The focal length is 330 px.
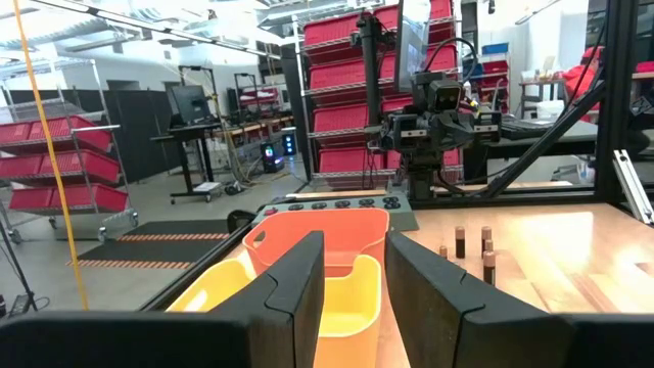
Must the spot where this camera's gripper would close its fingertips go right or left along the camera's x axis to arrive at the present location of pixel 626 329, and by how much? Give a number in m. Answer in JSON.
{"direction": "right", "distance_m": 0.022}

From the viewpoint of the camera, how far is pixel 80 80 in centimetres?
392.8

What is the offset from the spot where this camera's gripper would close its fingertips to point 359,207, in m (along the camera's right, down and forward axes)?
(0.050, 0.021, 0.573)

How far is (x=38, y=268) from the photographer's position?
2.91 meters

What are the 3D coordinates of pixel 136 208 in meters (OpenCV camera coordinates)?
(-2.661, 0.284, 4.526)

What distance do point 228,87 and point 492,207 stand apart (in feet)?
17.65

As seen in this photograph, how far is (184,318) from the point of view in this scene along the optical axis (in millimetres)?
34

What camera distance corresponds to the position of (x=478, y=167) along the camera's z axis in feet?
3.56

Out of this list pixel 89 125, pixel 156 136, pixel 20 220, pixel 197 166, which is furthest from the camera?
pixel 197 166

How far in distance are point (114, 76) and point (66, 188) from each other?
1.94 meters

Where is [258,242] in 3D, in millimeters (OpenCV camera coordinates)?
(-112, 86, 515)

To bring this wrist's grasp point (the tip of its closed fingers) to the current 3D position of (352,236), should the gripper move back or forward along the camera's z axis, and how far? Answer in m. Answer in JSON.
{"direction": "forward", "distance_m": 0.442}

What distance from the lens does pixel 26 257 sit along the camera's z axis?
3202mm

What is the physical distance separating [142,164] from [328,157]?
122.43 inches

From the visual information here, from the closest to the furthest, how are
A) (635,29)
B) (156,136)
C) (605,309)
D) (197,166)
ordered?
(605,309) < (635,29) < (156,136) < (197,166)

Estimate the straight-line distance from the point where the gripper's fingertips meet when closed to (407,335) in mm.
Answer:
33

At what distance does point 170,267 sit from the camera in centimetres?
258.4

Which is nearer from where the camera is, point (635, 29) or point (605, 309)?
point (605, 309)

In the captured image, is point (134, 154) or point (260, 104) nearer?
point (134, 154)

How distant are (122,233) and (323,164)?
2.38 meters

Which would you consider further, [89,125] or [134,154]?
[134,154]

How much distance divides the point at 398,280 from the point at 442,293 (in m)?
0.03

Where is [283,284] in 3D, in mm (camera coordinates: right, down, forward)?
(-9, 20, 67)

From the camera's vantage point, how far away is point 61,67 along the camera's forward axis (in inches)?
148.43

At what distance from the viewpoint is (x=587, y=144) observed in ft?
3.05

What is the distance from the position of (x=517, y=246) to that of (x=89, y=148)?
4.05 meters

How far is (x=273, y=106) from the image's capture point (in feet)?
18.26
